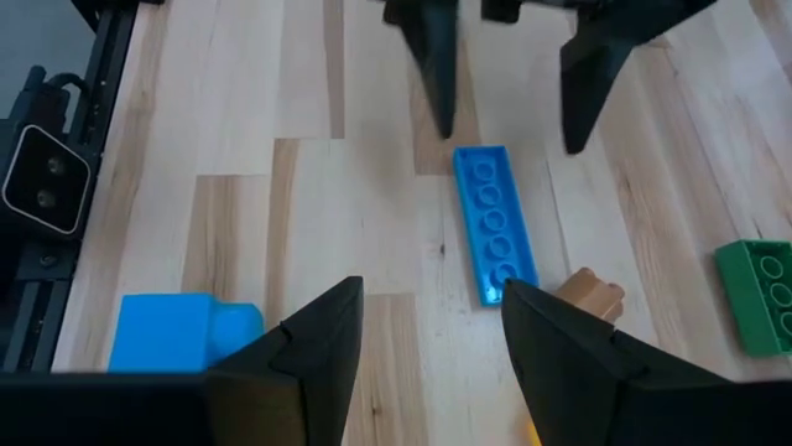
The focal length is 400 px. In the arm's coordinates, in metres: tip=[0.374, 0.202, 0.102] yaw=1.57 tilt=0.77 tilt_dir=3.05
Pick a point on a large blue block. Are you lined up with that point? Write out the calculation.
Large blue block: pixel (185, 335)
Going straight down, the gripper lands at: (398, 343)
Error right in the image: about -0.097 m
Error up in the image: about -0.001 m
Image right, in the arm's axes = (cos(yaw), sin(yaw)) = (cos(1.57), sin(1.57)) = (0.001, 1.000)
Image up, in the arm's axes = (-sin(yaw), cos(yaw)) = (-1.000, 0.001)
Move = error right * image right + error up * image up = -0.097 * (0.001, 1.000) + (-0.001) * (-1.000, 0.001) = (0.001, -0.097) m
Target = tip + move = (0.374, 0.202) + (0.001, -0.097) = (0.375, 0.105) m
Distance to move = sqrt(0.001^2 + (-0.097)^2) = 0.097 m
Lined up (within 0.02 m)? 0.097 >= 0.02, so no
